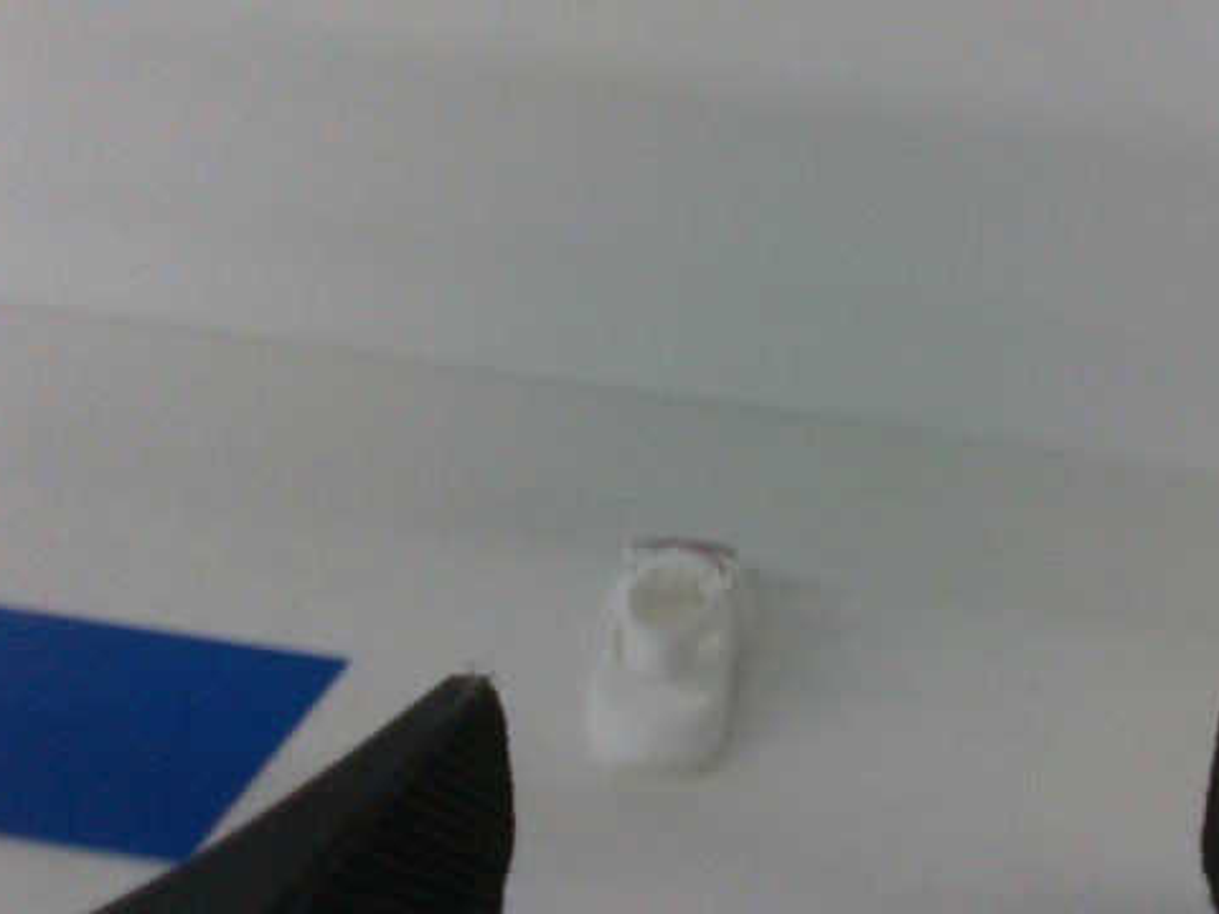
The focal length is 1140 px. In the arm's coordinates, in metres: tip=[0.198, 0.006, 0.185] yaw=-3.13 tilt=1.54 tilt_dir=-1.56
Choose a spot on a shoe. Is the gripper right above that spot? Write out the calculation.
Shoe: at (664, 658)
Where the gripper would land: below the image
Gap right in the image ≈ -0.039 m
Gap up in the image ≈ 0.223 m
Image right, in the arm's axes = (cos(yaw), sin(yaw)) = (cos(-3.13), sin(-3.13)) = (-1.000, -0.012)
Image up, in the arm's axes = (-sin(yaw), cos(yaw)) = (0.012, -1.000)
Move = gap right × image right + gap up × image up = -0.039 × (-1.000, -0.012) + 0.223 × (0.012, -1.000) = (0.042, -0.223) m
Goal = tip + move = (0.198, 0.006) + (0.042, -0.223) = (0.240, -0.217) m
Length of the move = √(0.042² + (-0.223)²) = 0.227 m
Lined up (within 0.02 m)? 0.227 ≥ 0.02, so no
